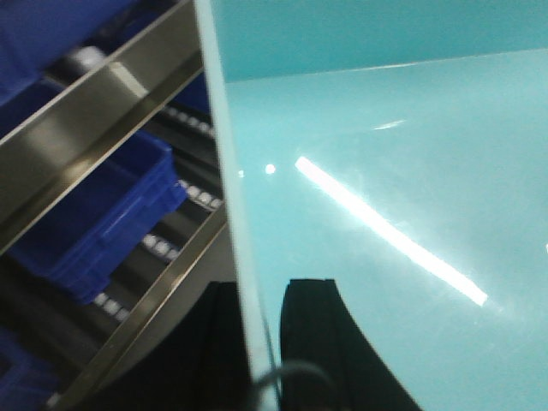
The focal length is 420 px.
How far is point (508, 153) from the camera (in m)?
0.228
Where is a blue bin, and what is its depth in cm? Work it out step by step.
Pixel: (84, 257)
Edge pixels: (47, 278), (171, 154)
Size in the image = √((171 − 47)² + (278 − 154)²) = 175 px
Physical size ≈ 30.8 cm
Depth = focal length × physical size / size in the image = 420 × 30.8 / 175 = 73.9 cm
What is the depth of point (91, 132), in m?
0.474
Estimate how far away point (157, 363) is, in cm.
7.5
